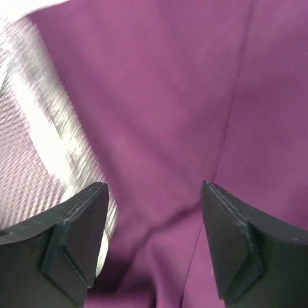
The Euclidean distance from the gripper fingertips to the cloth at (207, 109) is 0.12 metres.
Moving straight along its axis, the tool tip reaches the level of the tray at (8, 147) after 0.10 metres.
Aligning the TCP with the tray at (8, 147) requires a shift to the left.
